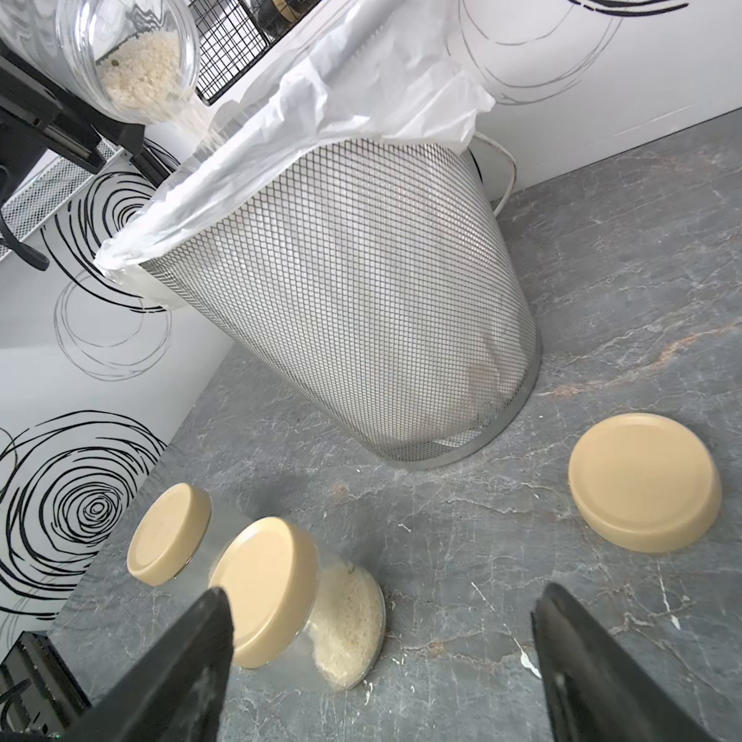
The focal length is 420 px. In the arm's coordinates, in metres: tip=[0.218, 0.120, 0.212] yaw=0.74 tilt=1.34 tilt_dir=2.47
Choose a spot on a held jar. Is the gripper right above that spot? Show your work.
Held jar: at (91, 35)
Spot straight below the gripper: below the image
Offset right in the image ≈ -0.099 m
Offset up in the image ≈ 0.255 m
Image right, in the arm's axes = (cos(yaw), sin(yaw)) = (cos(0.74), sin(0.74)) = (0.738, 0.674)
Image up, in the arm's axes = (-sin(yaw), cos(yaw)) = (-0.674, 0.738)
Move = offset right × image right + offset up × image up = -0.099 × (0.738, 0.674) + 0.255 × (-0.674, 0.738) = (-0.245, 0.121) m
New position = tip + move = (0.218, 0.120) + (-0.245, 0.121) = (-0.027, 0.241) m
Distance to move = √((-0.245)² + 0.121²) = 0.273 m
Lined up (within 0.02 m)? 0.273 ≥ 0.02, so no
